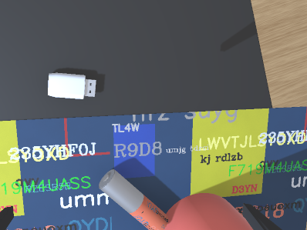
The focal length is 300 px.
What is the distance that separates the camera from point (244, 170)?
306 mm

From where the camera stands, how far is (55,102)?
0.807 feet

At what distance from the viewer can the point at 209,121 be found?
285 millimetres

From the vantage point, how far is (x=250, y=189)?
31.2 centimetres

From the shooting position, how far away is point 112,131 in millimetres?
263

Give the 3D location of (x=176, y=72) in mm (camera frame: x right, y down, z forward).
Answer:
(20, -38, 267)

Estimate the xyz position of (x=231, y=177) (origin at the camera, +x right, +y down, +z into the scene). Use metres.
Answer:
(0.076, 0.061, 0.304)

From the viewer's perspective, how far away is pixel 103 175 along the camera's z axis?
0.270 m

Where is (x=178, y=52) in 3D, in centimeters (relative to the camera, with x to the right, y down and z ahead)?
(2.1, -5.5, 26.4)

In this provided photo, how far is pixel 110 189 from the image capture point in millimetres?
252

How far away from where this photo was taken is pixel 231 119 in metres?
0.290

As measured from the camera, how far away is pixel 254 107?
11.58 inches
